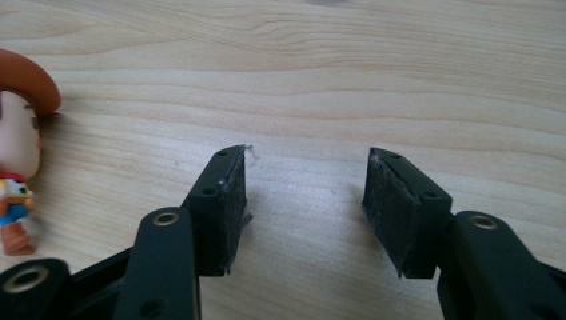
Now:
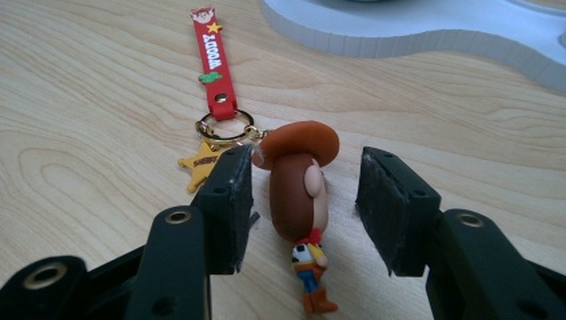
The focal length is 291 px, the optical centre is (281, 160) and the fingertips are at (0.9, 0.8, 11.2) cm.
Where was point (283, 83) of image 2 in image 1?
[44, 32]
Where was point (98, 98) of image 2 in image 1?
out of view
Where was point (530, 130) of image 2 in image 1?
[288, 38]
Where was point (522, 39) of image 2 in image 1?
out of view
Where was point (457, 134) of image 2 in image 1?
[219, 52]
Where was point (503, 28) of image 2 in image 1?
out of view
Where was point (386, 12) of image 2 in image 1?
out of view
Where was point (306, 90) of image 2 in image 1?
[69, 35]
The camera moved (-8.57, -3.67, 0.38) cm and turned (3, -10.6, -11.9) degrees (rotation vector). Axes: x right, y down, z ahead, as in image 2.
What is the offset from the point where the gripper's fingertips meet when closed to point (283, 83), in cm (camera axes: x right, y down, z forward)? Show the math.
Same point in image 1: (44, 32)
Lens distortion: small
Without the rotation = (44, 32) rotated by (-3, 10.6, 11.9) degrees = (151, 28)
Parallax in x = 151 − 283 = -132 px
Pixels from centre = 151 − 281 = -130 px
Depth = (focal length × move right − pixels from centre × move ahead) / parallax = (291 × (-8.57) − (-130) × 0.38) / (-132) = (-2493.87 − (-49.4)) / (-132) = -2444.47 / (-132) = 18.5 cm
Right of the camera = (x − centre x) × depth / focal length = (283 − 281) × 18.5 / 291 = 0.1 cm
Down from the camera = (y − centre y) × depth / focal length = (83 − 160) × 18.5 / 291 = -4.9 cm
Offset = (right, down, depth) − fingertips = (0.1, -4.9, 18.5) − (0.9, 0.8, 11.2) = (-0.8, -5.7, 7.3) cm
Between the fingers? no
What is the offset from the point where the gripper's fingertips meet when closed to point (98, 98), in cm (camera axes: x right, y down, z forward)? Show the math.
Same point in image 1: out of view, so can't triangulate
Estimated depth ≈ 18.7 cm
Right of the camera ≈ -11.9 cm
Down from the camera ≈ -4.1 cm
Offset = (right, down, depth) − fingertips = (-11.9, -4.1, 18.7) − (0.9, 0.8, 11.2) = (-12.8, -4.9, 7.5) cm
Between the fingers? no
